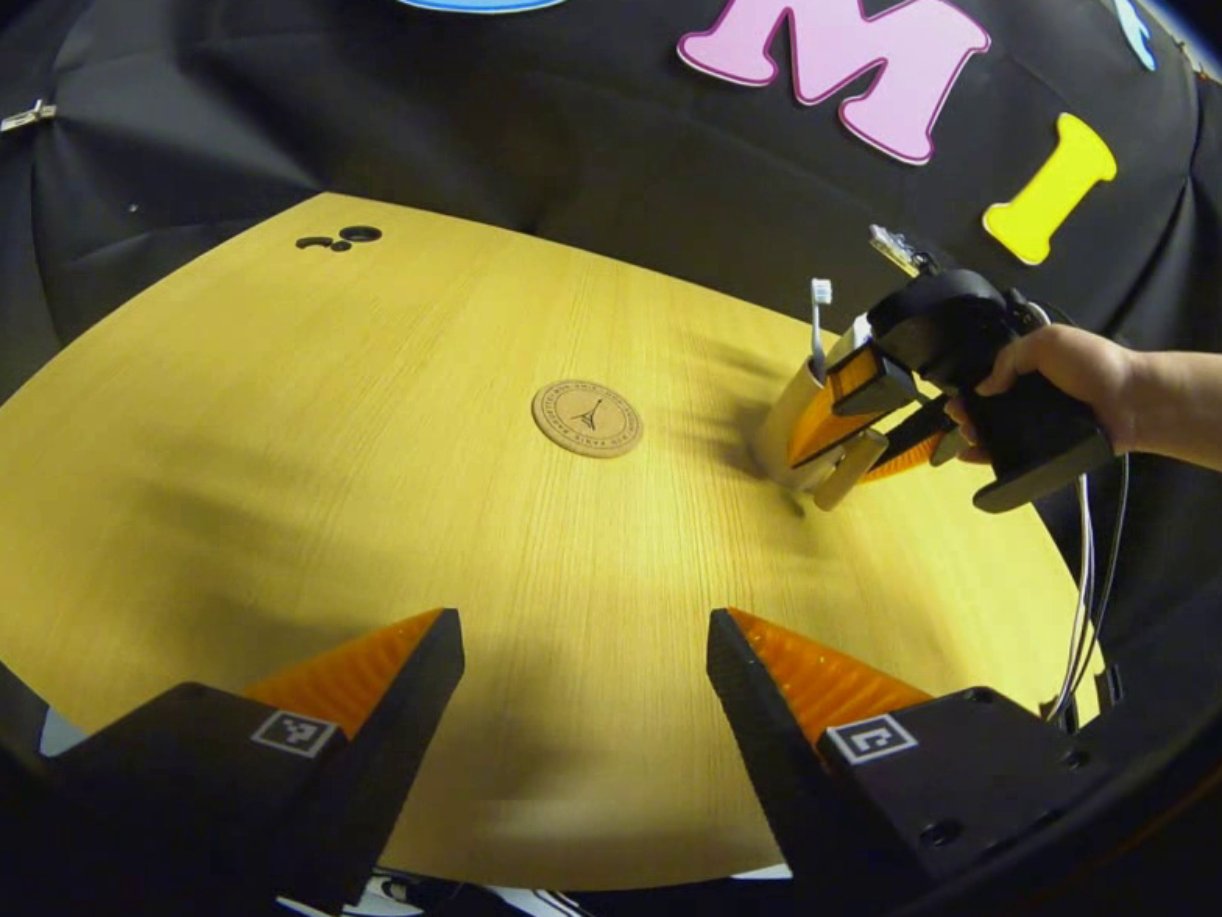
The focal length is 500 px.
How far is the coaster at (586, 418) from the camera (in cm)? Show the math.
Real size ≈ 9.1 cm
Edges: (534, 397), (641, 440)
Apparent size = √((641 − 534)² + (440 − 397)²) = 115 px
Depth = focal length × real size / apparent size = 500 × 9.1 / 115 = 39.6 cm
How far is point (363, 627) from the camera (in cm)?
20.2
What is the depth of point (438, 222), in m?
0.609
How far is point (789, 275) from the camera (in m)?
0.647
